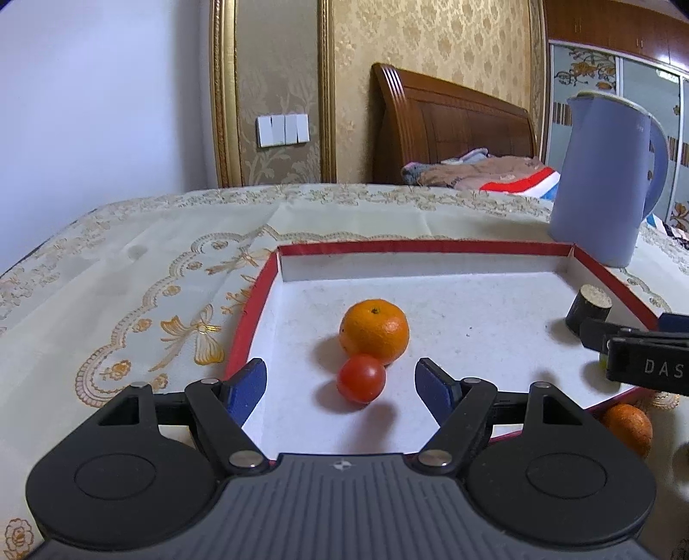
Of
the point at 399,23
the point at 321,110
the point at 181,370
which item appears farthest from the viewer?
the point at 399,23

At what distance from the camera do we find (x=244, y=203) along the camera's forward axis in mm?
511

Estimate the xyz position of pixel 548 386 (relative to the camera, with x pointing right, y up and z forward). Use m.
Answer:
(0.067, -0.032, 0.085)

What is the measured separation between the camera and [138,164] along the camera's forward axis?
706 mm

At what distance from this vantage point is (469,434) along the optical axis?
68 millimetres

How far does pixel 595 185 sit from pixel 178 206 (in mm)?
658

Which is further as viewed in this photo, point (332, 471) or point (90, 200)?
point (90, 200)

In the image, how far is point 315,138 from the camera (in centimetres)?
95.6

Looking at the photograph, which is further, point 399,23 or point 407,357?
point 399,23

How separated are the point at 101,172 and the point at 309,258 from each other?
0.76m

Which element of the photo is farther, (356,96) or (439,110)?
(439,110)

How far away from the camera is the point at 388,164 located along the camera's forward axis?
3.797ft

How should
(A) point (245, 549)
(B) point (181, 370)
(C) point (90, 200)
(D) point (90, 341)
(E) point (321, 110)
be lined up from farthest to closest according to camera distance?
(E) point (321, 110) > (C) point (90, 200) > (D) point (90, 341) > (B) point (181, 370) > (A) point (245, 549)

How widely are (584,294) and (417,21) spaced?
1.48 m

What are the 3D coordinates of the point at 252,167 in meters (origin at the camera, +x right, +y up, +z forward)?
(-0.256, 0.343, 0.859)

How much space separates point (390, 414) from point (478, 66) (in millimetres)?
2028

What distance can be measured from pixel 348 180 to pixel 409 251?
95.0 cm

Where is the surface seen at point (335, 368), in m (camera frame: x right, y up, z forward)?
(-0.004, -0.051, 0.197)

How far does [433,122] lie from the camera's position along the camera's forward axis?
121.8 centimetres

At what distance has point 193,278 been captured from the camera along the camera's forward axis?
295 mm

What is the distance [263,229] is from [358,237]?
0.375ft

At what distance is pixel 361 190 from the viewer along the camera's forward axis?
0.56 meters

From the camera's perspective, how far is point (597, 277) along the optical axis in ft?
0.82
